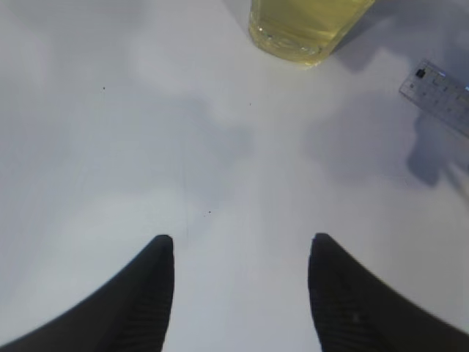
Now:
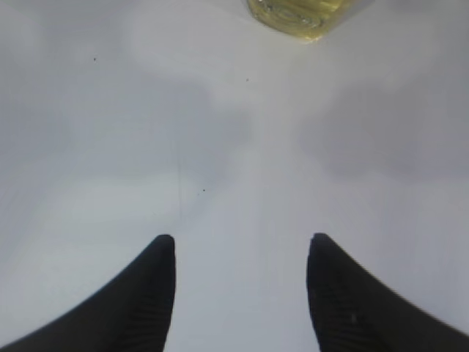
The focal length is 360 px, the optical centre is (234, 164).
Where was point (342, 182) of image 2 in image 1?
[345, 202]
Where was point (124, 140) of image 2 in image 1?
[132, 165]
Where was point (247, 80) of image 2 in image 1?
[250, 105]
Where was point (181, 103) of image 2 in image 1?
[187, 128]
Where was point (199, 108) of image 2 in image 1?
[204, 132]
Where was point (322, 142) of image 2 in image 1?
[325, 163]
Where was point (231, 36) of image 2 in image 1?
[234, 63]
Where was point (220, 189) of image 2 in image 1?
[226, 211]
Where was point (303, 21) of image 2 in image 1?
[302, 49]
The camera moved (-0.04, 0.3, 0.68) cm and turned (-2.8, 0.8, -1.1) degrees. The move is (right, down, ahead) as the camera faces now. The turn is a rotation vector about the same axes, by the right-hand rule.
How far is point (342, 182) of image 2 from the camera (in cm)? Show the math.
Match in image 1: (345, 202)
Lens distortion: small
Without the rotation = (345, 202) rotated by (2.8, -0.8, 1.1) degrees = (339, 186)
Shift in y = 186 - 182 = 4 px, too small to triangulate
Depth by eye ≈ 25.0 cm
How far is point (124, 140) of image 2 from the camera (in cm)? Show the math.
Match in image 1: (132, 165)
Lens distortion: small
Without the rotation = (132, 165) rotated by (2.8, -0.8, 1.1) degrees = (127, 145)
Shift in y = 145 - 140 = 5 px, too small to triangulate
Depth by eye ≈ 24.9 cm
